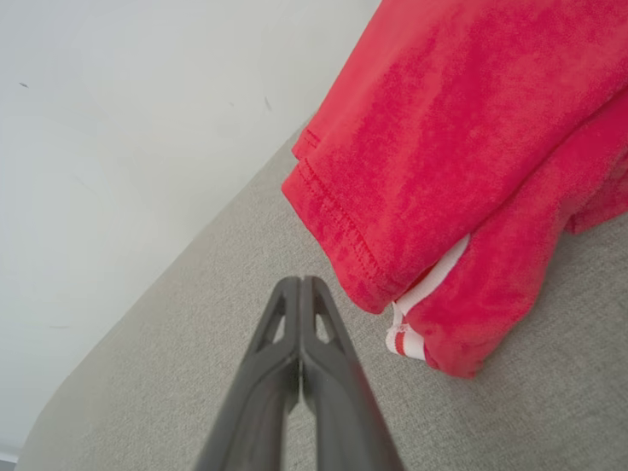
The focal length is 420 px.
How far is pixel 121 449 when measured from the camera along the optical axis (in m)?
0.317

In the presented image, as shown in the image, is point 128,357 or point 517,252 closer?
point 517,252

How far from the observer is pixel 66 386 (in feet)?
1.891

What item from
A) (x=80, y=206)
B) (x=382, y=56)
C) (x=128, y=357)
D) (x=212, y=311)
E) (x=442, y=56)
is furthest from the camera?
(x=80, y=206)

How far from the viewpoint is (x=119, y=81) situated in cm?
53.4

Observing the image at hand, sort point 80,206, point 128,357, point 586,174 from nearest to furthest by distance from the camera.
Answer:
1. point 586,174
2. point 128,357
3. point 80,206

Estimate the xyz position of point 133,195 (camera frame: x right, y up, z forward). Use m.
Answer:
(-0.268, 0.059, 0.629)

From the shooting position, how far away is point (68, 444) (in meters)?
0.420

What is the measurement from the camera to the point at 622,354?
130 millimetres

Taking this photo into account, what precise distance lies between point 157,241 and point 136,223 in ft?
0.139

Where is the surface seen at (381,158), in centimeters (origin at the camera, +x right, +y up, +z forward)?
(2.7, 3.0, 16.8)

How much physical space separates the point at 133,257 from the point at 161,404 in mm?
439

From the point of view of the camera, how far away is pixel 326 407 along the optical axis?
7.0 cm

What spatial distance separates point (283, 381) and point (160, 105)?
0.556 m

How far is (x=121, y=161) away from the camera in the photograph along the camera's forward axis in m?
0.596

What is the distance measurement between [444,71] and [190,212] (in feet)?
1.825

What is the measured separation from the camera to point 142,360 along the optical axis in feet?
1.233

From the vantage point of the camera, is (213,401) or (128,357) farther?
(128,357)

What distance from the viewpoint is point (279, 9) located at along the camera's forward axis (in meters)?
0.510

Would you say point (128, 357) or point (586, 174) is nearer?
point (586, 174)

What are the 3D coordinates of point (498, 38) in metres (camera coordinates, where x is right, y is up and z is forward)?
(0.065, 0.069, 0.149)

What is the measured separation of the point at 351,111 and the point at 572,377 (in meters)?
0.128

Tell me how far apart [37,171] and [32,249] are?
14.7 centimetres
